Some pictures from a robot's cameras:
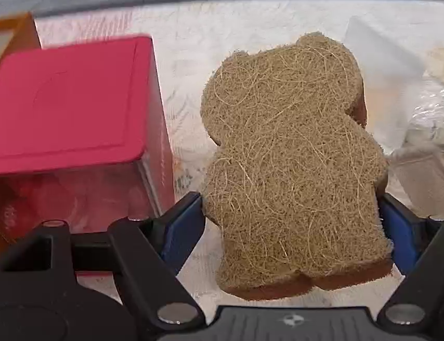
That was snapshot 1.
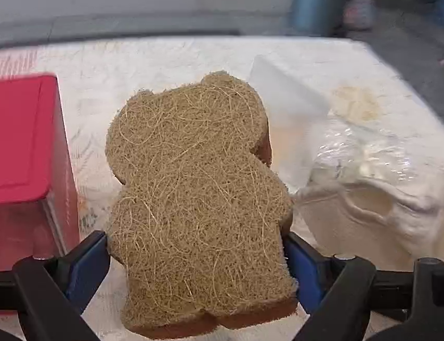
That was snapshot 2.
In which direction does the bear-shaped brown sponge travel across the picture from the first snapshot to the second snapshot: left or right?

left

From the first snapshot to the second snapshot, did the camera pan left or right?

right

